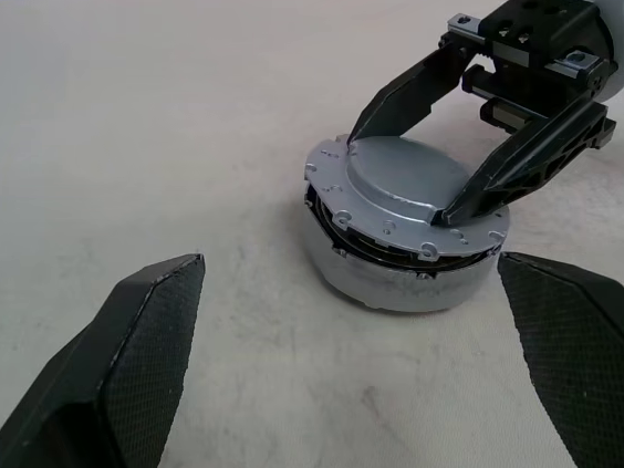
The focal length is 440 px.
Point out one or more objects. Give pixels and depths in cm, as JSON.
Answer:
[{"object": "motor housing", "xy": [403, 277], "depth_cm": 16.7}]

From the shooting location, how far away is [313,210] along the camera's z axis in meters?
0.187

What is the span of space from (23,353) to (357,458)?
0.132 metres

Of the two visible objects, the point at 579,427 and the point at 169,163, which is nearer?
the point at 579,427

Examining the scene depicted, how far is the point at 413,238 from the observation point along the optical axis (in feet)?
0.542

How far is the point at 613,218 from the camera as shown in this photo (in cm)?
24.3

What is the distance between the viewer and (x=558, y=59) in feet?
0.559

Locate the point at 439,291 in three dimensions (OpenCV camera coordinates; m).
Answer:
(0.050, 0.023, 0.173)

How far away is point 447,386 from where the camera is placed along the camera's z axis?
166 millimetres

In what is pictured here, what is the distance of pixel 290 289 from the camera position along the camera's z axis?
194 millimetres

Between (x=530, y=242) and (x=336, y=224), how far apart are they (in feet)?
0.364

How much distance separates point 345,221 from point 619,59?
13.4 centimetres

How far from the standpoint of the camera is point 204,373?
0.165 m

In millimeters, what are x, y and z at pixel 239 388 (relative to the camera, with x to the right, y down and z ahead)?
(-27, 58, 161)

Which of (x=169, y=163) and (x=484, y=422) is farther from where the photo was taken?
(x=169, y=163)

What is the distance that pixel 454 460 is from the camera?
0.146 m

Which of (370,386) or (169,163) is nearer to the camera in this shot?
(370,386)
